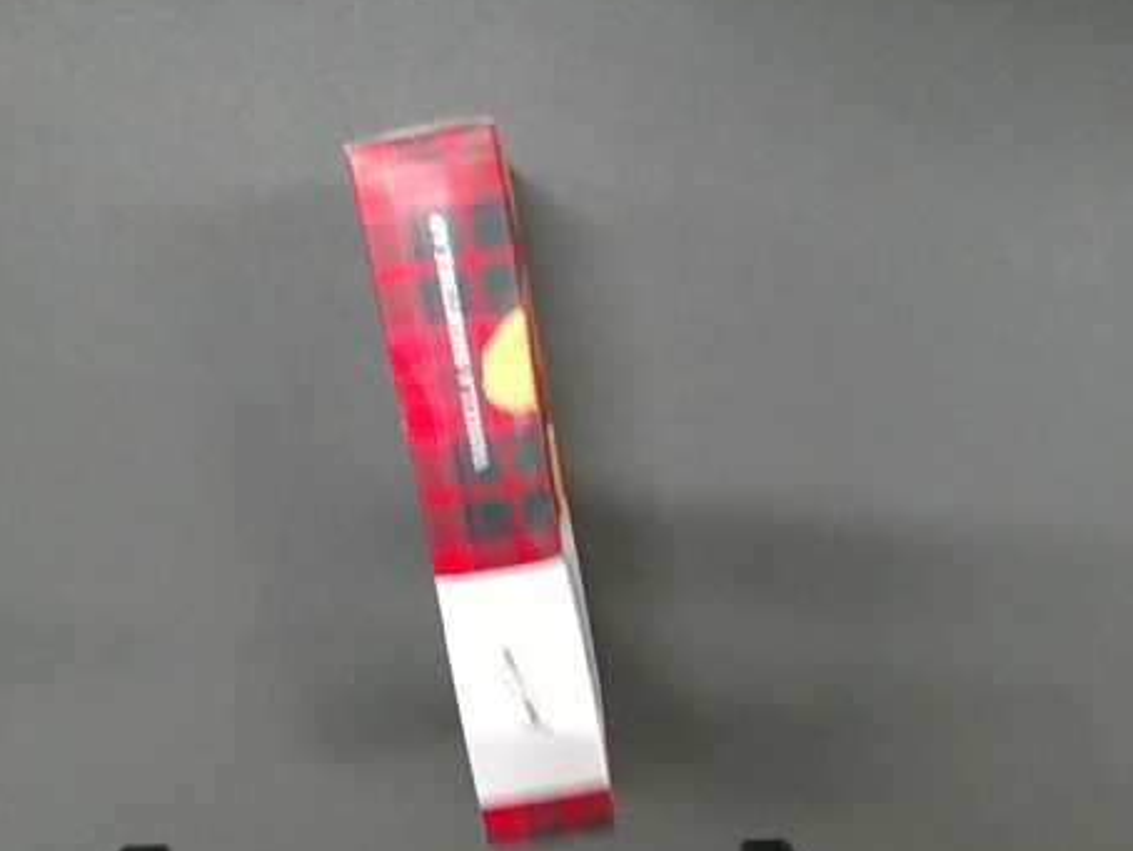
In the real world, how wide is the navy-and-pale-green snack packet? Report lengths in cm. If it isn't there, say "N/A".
N/A
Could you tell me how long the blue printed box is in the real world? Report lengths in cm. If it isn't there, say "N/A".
N/A
What would you say the width of the red cookie box is? Report lengths in cm. If it isn't there, say "N/A".
4.1 cm
